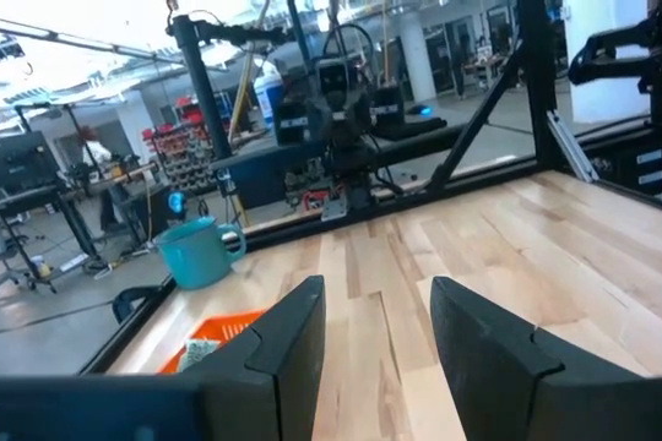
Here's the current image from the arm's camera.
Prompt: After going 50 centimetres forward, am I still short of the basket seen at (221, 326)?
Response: no

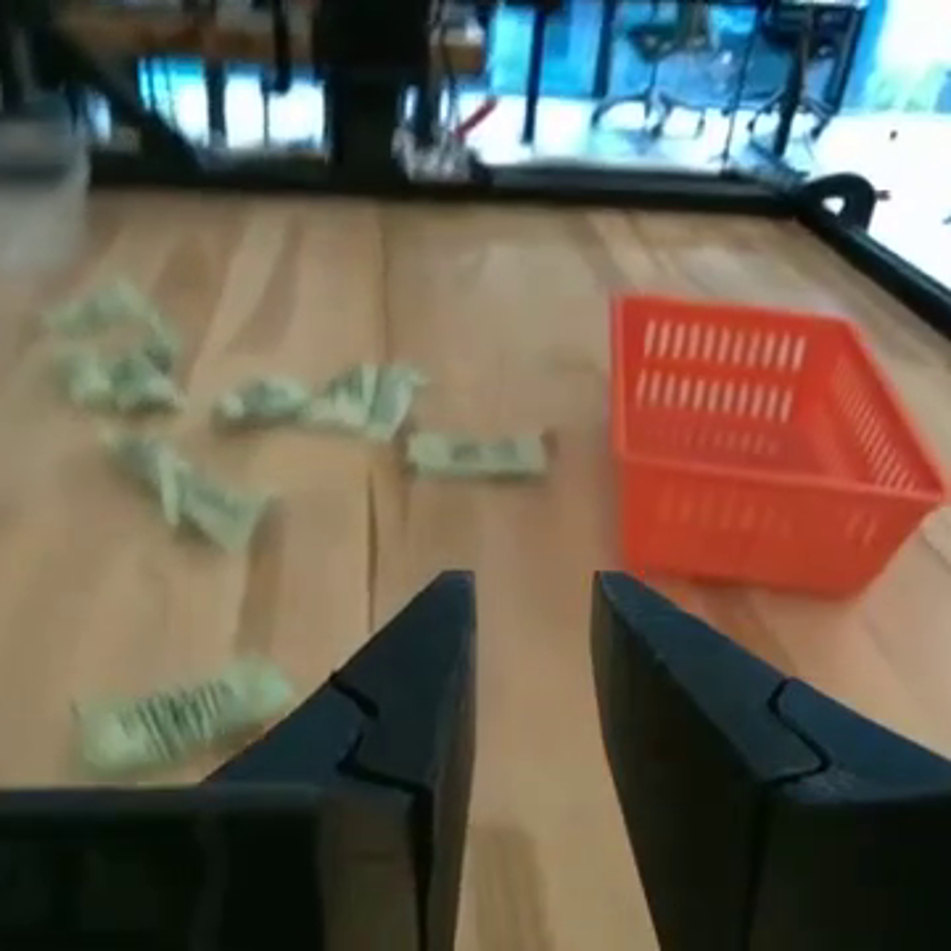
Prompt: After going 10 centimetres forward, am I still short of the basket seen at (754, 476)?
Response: yes

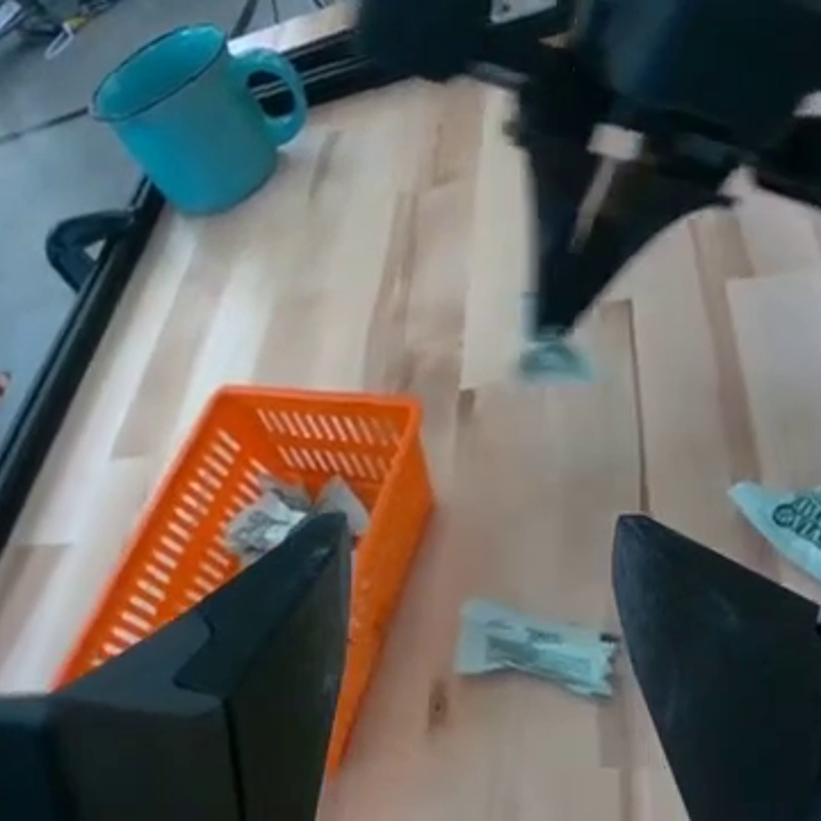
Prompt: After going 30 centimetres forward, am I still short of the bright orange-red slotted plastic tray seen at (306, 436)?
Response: no

